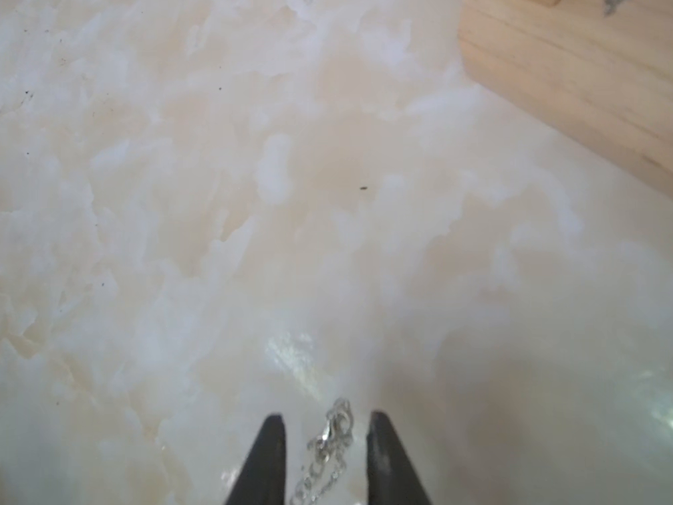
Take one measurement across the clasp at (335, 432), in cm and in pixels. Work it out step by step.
Real size: about 1.6 cm
Opposite edges: (318, 460), (351, 410)
Size in the image = sqrt((351 - 318)^2 + (460 - 410)^2) = 60 px
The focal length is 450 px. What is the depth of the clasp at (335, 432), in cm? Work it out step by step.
Distance = focal length * real size / size in the image = 450 * 1.6 / 60 = 12.0 cm
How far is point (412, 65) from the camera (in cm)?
15.2
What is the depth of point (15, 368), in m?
0.188
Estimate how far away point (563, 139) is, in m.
0.125
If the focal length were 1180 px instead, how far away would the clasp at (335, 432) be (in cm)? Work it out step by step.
Distance = focal length * real size / size in the image = 1180 * 1.6 / 60 = 31.5 cm
